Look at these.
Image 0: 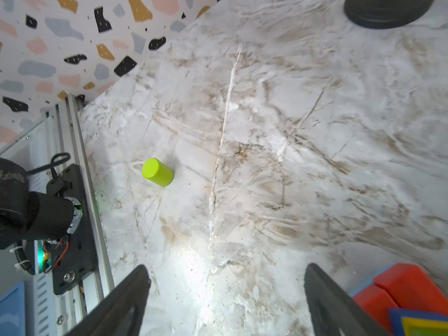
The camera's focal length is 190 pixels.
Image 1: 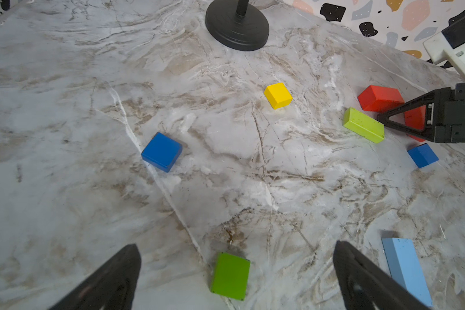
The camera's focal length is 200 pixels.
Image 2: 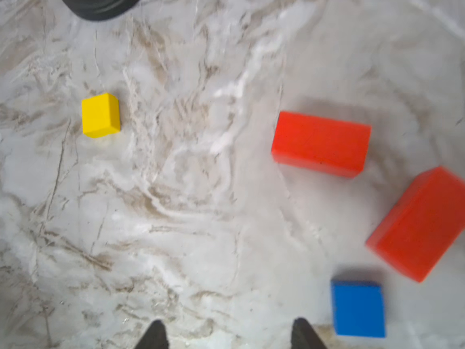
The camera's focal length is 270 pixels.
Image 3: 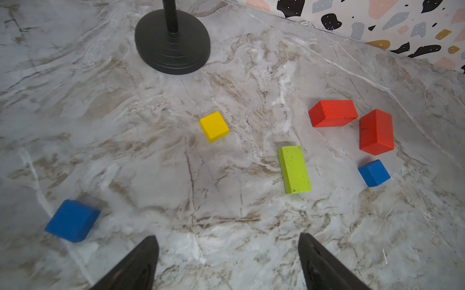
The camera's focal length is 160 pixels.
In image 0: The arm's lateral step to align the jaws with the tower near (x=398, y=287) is 13.5 cm right.
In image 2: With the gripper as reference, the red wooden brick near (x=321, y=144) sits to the right.
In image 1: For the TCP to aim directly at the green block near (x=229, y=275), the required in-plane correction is 0.6 cm left and 8.6 cm down.
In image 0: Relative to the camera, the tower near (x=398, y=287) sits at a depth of 14.6 cm.
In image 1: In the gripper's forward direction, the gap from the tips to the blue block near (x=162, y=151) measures 12.0 cm.
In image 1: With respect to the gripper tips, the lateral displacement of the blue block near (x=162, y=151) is 7.7 cm left.
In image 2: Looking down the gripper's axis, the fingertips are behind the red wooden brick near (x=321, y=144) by 10.8 cm.
